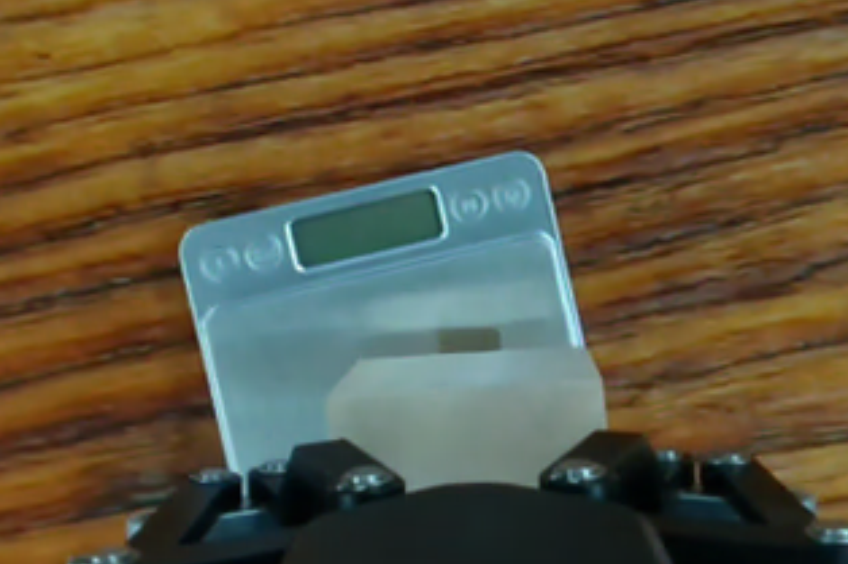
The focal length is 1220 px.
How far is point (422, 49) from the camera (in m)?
0.355
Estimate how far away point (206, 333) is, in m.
0.342
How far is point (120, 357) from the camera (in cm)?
35.4
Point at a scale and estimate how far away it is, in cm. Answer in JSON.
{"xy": [406, 265], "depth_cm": 34.5}
